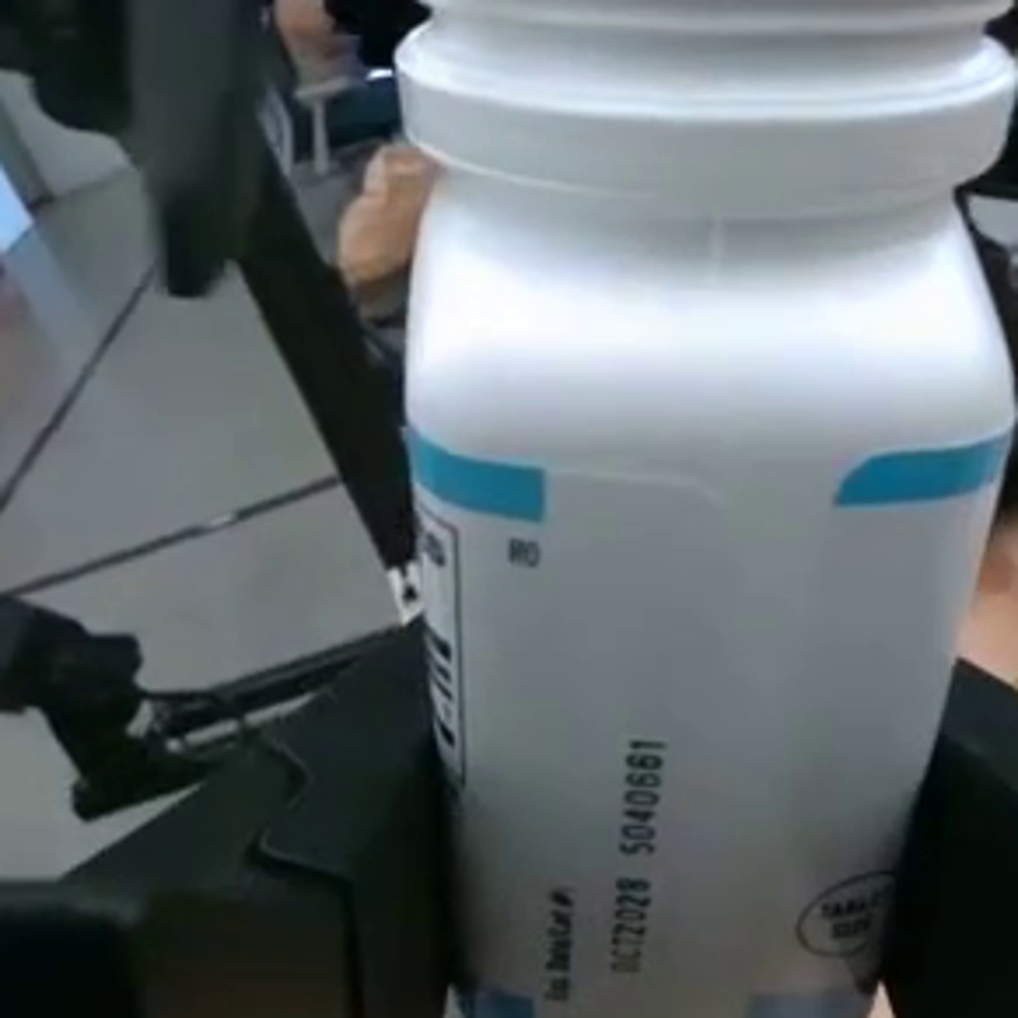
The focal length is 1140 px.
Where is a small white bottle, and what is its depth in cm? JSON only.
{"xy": [711, 89], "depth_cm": 5.7}
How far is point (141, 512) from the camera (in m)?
3.323
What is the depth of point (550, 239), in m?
0.062
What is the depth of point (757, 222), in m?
0.060
